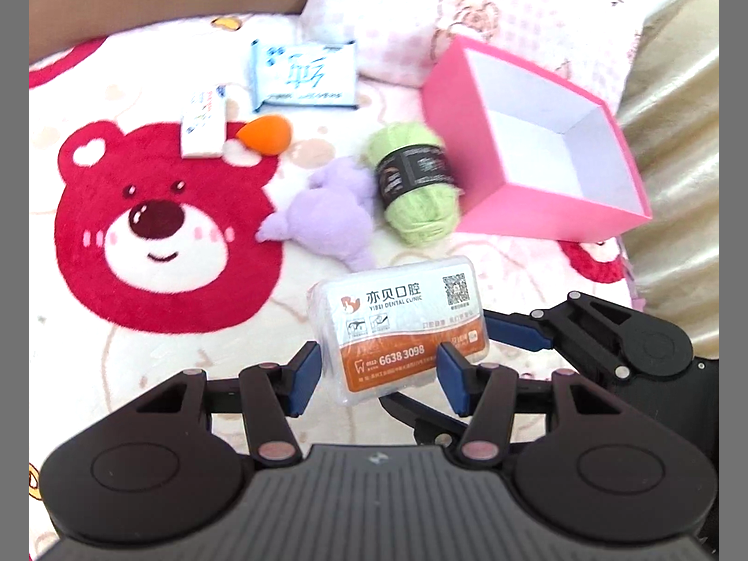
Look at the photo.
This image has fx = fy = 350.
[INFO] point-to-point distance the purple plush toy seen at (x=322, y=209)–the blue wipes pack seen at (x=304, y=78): 6.4 inches
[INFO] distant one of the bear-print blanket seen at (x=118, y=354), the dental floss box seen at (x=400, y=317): The bear-print blanket
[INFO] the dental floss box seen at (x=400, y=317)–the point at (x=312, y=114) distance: 11.0 inches
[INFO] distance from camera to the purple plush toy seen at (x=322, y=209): 11.2 inches
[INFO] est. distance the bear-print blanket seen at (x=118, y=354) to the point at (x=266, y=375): 8.3 inches
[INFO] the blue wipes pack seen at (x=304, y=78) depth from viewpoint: 12.5 inches
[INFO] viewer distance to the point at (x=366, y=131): 14.0 inches
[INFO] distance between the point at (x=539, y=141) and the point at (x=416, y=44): 9.6 inches
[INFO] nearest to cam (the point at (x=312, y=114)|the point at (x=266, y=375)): The point at (x=266, y=375)
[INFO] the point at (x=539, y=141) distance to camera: 18.0 inches
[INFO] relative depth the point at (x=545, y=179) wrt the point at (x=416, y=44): 3.7 inches
